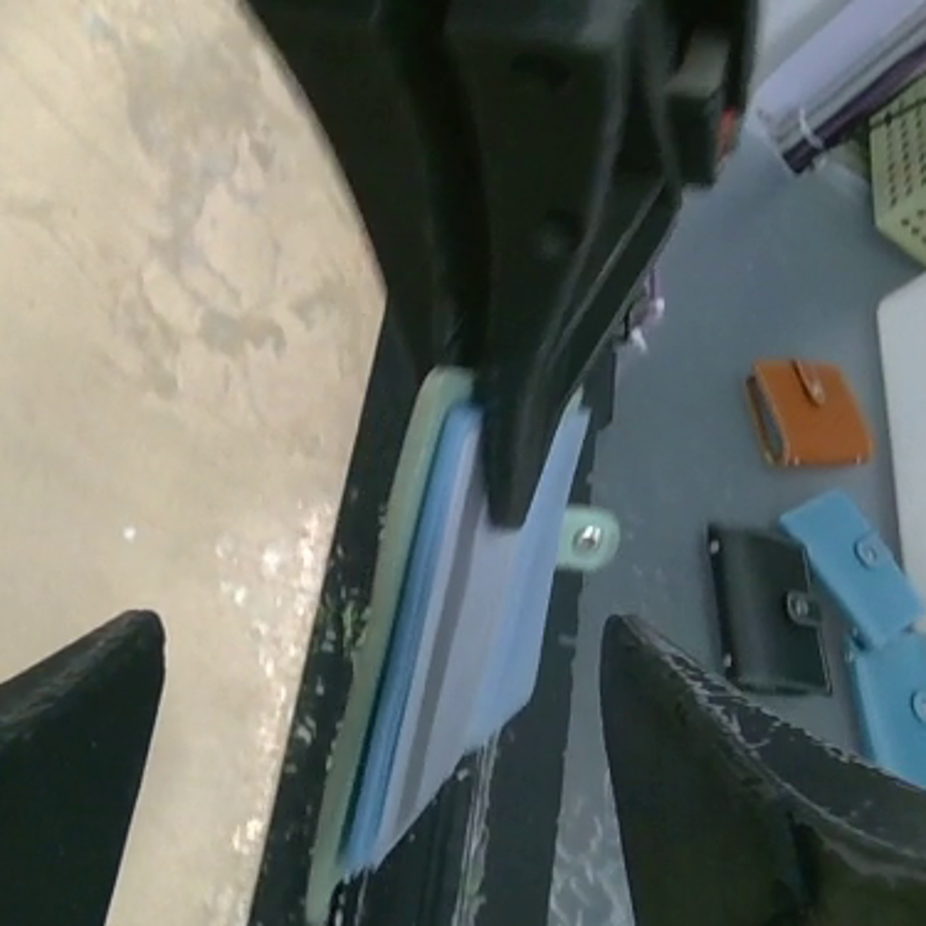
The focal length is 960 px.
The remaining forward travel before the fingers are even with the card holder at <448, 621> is 2.5 cm.
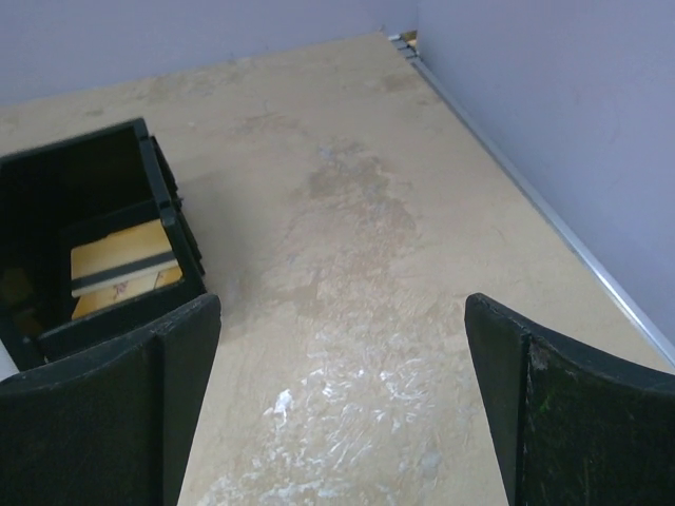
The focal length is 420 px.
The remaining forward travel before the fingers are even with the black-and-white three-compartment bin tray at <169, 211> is 11.2 cm.
